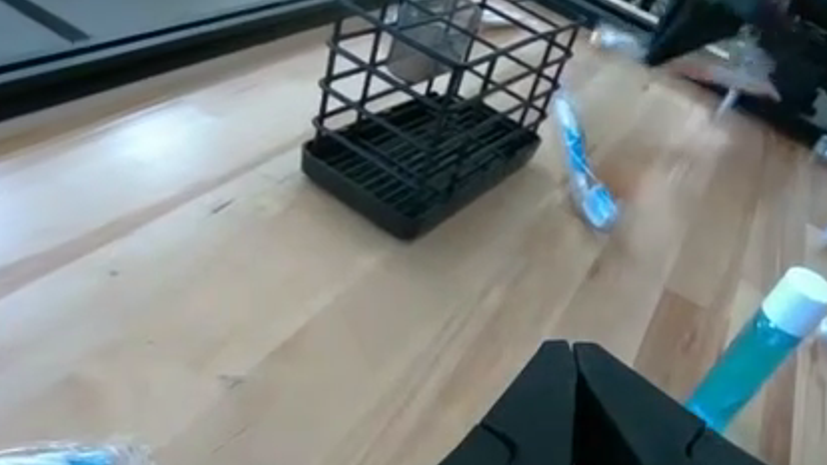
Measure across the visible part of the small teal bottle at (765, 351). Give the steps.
Real size: about 2.0 cm
Edge pixels: (742, 332), (780, 363)
Apparent size = sqrt((780 - 742)^2 + (363 - 332)^2) = 49 px
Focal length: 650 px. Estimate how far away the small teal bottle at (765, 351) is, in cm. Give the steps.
Distance from the camera = focal length * real size / apparent size = 650 * 2.0 / 49 = 26.5 cm
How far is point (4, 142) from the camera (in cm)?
27.1
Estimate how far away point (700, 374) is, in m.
0.310
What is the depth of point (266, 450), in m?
0.212
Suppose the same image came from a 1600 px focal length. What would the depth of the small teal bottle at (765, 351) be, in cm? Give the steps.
Distance from the camera = focal length * real size / apparent size = 1600 * 2.0 / 49 = 65.3 cm
